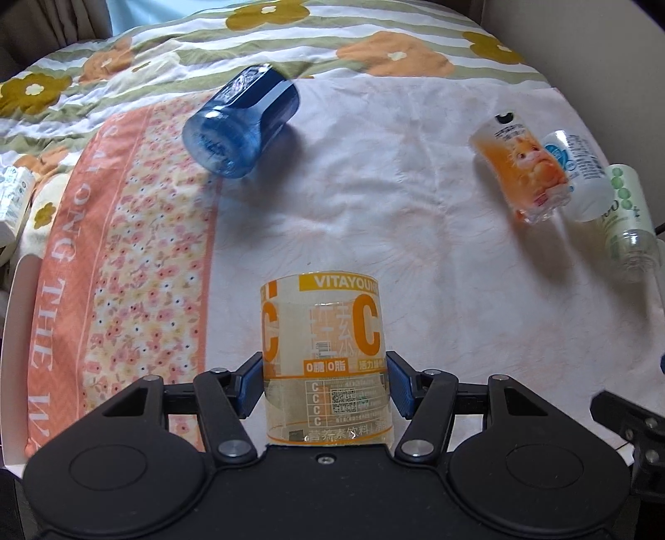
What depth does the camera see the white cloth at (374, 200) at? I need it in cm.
22.4 cm

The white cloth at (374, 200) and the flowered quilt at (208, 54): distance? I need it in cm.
75.2 cm

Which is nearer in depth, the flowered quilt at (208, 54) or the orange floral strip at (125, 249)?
The orange floral strip

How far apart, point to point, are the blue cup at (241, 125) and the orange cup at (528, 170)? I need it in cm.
20.8 cm

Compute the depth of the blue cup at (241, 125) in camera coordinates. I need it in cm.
18.8 cm

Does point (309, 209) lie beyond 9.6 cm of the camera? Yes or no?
Yes

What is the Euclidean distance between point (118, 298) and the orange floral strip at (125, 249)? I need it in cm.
4.2 cm

